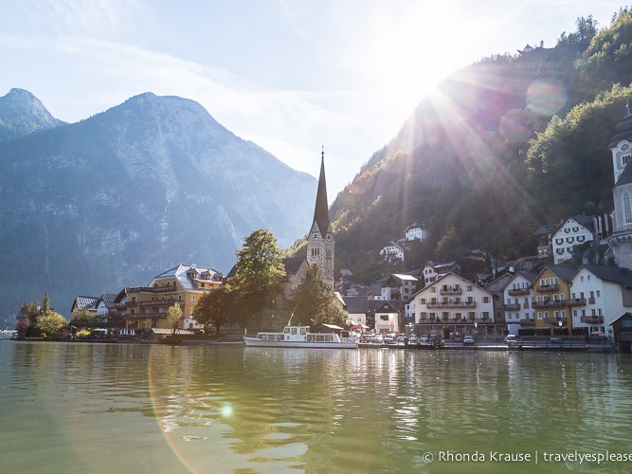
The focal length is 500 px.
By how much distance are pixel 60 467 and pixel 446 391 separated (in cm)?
1253

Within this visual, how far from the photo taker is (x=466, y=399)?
47.8 feet

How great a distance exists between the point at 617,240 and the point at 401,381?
60.5 meters

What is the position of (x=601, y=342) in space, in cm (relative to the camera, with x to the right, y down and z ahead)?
(2977, 1104, 5202)

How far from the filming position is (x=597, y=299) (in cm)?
6115

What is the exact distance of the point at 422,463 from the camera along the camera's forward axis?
747 centimetres

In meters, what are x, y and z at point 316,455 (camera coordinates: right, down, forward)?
(0.00, 3.44, 7.88)

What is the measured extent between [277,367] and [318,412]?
15744mm

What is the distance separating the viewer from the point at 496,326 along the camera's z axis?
79124 mm

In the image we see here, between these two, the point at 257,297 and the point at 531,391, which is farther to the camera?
the point at 257,297

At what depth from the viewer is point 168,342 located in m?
66.6

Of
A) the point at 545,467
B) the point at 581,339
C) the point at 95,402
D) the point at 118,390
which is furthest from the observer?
the point at 581,339

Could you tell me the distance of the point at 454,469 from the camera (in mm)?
7174

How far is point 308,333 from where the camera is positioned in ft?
209

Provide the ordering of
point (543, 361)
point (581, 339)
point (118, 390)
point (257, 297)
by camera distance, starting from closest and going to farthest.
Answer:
point (118, 390) < point (543, 361) < point (581, 339) < point (257, 297)

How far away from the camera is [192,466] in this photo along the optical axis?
7073mm

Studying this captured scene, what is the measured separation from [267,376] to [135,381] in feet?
17.9

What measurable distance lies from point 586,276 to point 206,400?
61365 mm

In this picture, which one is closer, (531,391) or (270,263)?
(531,391)

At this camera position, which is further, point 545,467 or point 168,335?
point 168,335

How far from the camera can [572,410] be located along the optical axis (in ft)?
42.2

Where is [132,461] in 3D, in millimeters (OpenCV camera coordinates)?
(-2697, 3289, 7353)

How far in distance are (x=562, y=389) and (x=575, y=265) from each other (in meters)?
66.2
